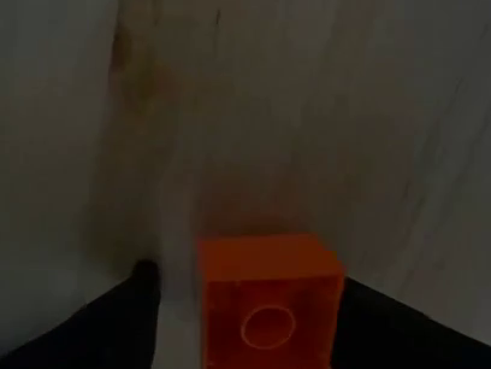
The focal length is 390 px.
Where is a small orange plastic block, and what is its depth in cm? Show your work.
Location: (272, 275)
Edges: (203, 313), (337, 306)
Span in the image = √((337 - 203)² + (313 - 306)²) = 134 px
Physical span ≈ 2.8 cm
Depth = focal length × physical span / span in the image = 390 × 2.8 / 134 = 8.1 cm
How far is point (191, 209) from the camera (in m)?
0.097
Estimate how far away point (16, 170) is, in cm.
9.0
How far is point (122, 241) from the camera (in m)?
0.099
